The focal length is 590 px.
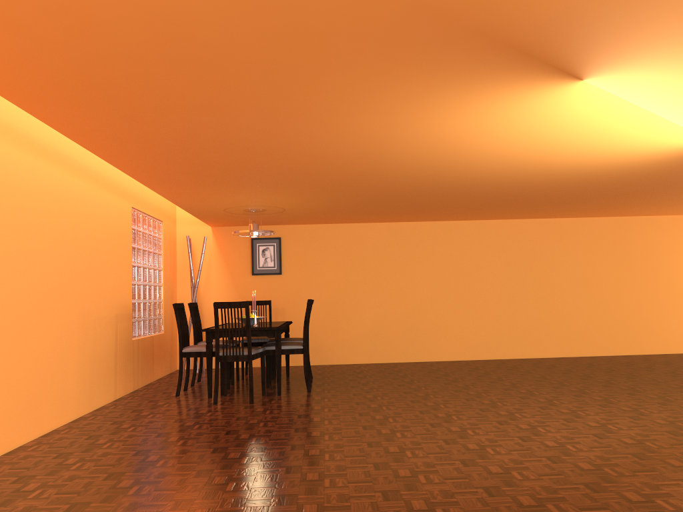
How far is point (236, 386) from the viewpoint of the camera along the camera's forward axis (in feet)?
18.3

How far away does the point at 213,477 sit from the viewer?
2725 mm

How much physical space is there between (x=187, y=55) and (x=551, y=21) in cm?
129

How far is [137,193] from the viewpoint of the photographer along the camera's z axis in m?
5.74

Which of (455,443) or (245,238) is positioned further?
(245,238)

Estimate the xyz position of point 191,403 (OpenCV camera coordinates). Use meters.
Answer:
(-1.20, 1.18, 4.73)

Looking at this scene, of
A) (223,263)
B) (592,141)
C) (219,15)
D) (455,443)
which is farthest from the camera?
(223,263)

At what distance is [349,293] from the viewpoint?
7.22 meters

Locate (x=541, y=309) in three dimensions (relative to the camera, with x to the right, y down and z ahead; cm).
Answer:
(246, 66, 727)

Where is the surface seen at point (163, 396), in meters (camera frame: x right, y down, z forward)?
(-1.54, 1.21, 5.11)

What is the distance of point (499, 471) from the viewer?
8.79ft

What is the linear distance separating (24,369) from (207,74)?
2247 mm

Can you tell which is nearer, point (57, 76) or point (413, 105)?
point (57, 76)

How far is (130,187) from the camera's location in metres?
5.53

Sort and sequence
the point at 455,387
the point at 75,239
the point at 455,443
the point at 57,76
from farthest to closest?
the point at 455,387
the point at 75,239
the point at 455,443
the point at 57,76

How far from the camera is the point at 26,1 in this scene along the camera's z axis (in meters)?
1.76

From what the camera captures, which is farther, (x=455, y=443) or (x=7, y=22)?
(x=455, y=443)

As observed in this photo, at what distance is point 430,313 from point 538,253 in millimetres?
1535

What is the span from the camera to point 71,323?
417 centimetres

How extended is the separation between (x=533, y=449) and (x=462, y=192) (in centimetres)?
273

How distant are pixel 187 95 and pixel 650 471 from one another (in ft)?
8.65

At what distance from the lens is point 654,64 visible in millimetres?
2396

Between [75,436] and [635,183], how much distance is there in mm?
4750
